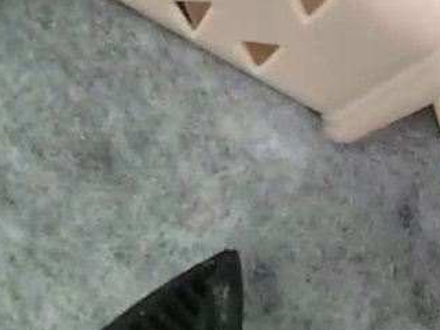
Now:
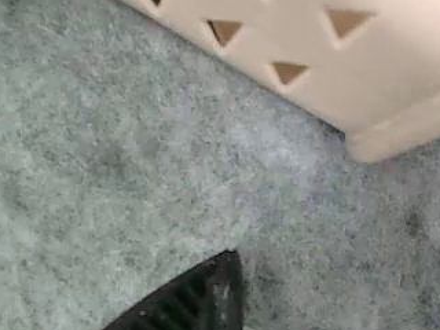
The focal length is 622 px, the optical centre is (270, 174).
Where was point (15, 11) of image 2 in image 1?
[0, 5]
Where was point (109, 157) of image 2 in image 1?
[97, 151]
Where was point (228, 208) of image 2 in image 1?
[218, 201]
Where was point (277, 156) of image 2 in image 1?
[267, 148]
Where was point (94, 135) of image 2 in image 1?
[82, 129]
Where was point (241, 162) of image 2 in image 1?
[230, 155]
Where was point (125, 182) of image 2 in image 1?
[114, 176]
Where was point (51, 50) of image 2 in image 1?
[37, 43]
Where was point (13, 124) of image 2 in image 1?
out of view
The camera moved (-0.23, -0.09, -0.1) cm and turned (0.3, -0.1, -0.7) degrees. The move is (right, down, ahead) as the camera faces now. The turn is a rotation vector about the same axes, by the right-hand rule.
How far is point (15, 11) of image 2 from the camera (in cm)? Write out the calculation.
Same point in image 1: (0, 5)
Lens distortion: small
Corrected for the turn = (0, 5) rotated by (-0.3, 0.1, 0.7) degrees = (4, 5)
Shift in x = 4 − 15 = -11 px
Pixels from centre = 4 − 270 = -266 px
Depth = (focal length × move right − pixels from centre × move ahead) ÷ shift = (622 × (-0.23) − (-266) × (-0.1)) ÷ (-11) = (-143.06 − 26.6) ÷ (-11) = -169.66 ÷ (-11) = 15.4 cm
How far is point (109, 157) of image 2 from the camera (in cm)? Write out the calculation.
Same point in image 1: (97, 151)
Lens distortion: small
Corrected for the turn = (97, 151) rotated by (-0.3, 0.1, 0.7) degrees = (98, 152)
Shift in x = 98 − 109 = -11 px
Pixels from centre = 98 − 270 = -172 px
Depth = (focal length × move right − pixels from centre × move ahead) ÷ shift = (622 × (-0.23) − (-172) × (-0.1)) ÷ (-11) = (-143.06 − 17.2) ÷ (-11) = -160.26 ÷ (-11) = 14.6 cm
